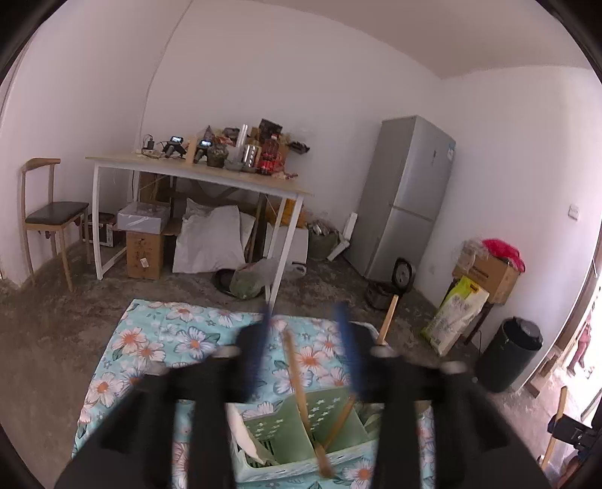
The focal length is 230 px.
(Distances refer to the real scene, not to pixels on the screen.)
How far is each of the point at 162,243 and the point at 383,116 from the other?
2.37 m

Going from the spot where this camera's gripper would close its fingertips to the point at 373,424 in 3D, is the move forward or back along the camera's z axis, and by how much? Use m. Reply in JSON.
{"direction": "forward", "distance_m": 0.044}

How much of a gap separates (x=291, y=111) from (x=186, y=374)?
2.29m

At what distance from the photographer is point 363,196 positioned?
7.463 feet

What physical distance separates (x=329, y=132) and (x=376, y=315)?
67.59 inches

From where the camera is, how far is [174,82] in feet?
5.12

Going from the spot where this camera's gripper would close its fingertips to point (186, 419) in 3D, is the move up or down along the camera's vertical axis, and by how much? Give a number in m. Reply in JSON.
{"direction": "down", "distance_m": 0.168}

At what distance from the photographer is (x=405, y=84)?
6.322ft

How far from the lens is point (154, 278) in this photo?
1.19 meters

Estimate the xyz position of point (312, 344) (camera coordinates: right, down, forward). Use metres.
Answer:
(0.021, 0.167, 0.402)

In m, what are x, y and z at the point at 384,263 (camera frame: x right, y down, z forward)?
(0.763, 0.093, 2.021)

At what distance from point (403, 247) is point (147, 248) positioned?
2.04 m

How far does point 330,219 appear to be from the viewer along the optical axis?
2.35 meters

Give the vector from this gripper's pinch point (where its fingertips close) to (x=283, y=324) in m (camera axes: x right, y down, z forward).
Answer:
(-0.033, 0.102, 0.299)

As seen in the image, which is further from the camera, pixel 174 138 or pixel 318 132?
pixel 318 132

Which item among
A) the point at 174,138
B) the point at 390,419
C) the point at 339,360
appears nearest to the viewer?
the point at 390,419

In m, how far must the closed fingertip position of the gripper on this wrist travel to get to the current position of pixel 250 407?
0.23

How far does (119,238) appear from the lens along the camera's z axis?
1397 mm

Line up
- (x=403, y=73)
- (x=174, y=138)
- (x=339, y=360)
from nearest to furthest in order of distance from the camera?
(x=339, y=360) < (x=174, y=138) < (x=403, y=73)

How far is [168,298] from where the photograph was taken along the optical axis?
1.10 m

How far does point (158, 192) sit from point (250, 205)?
0.78 meters

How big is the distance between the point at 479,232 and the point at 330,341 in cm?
186.6

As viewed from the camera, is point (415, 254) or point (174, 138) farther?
point (415, 254)

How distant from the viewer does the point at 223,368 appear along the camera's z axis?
2.71 inches

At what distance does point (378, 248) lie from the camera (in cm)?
195.4

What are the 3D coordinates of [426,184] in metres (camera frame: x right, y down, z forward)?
(1.128, -0.623, 1.800)
